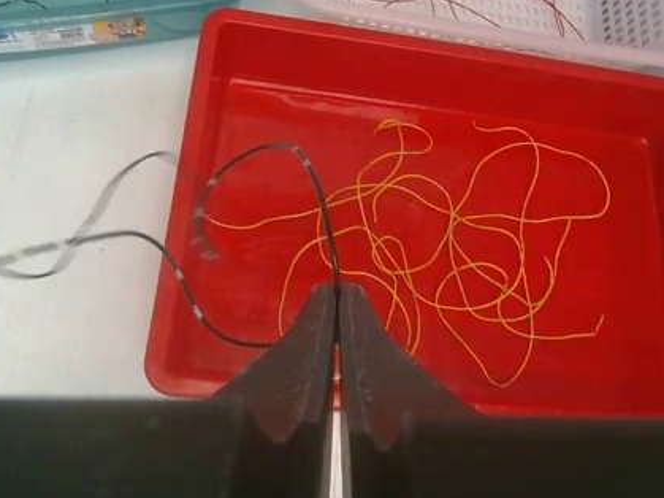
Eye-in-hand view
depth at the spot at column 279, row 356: 9.8 cm
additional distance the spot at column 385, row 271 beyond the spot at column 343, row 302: 37.9 cm
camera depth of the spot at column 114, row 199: 50.0 cm
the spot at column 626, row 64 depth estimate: 52.2 cm
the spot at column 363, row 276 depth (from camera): 50.4 cm
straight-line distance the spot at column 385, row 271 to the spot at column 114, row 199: 22.8 cm
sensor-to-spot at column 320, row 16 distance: 54.6 cm
